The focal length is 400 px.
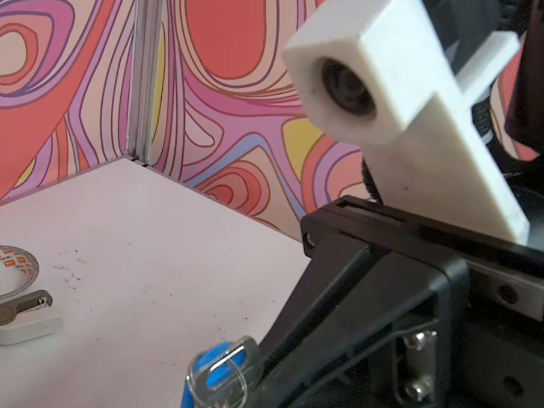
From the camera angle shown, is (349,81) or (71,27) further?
(71,27)

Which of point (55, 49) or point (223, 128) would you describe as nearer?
point (55, 49)

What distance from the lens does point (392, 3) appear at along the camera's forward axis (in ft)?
0.32

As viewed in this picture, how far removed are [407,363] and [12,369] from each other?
0.36 m

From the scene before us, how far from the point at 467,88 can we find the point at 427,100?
0.01m

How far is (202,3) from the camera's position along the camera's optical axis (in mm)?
712

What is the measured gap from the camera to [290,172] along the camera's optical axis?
73.5 centimetres

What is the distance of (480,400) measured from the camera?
140 mm

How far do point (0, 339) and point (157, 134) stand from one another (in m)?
0.54

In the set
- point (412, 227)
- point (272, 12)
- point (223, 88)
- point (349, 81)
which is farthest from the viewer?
point (223, 88)

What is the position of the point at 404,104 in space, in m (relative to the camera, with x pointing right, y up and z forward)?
(0.031, 0.022, 0.105)

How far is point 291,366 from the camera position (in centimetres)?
12.2

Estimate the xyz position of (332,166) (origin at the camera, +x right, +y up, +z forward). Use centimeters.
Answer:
(9.5, 5.4, 69.9)

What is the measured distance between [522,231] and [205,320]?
0.38m

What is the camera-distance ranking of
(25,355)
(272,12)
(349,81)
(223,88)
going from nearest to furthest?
(349,81) < (25,355) < (272,12) < (223,88)

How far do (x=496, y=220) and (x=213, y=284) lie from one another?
0.42 meters

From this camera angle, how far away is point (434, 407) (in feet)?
0.45

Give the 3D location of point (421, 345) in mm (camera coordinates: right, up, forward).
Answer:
(47, -43, 131)

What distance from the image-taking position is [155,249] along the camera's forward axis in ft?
1.83

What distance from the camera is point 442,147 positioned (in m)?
0.12

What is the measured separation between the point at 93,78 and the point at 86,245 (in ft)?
1.00

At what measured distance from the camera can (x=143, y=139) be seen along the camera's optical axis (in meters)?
0.83

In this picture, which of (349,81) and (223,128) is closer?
(349,81)
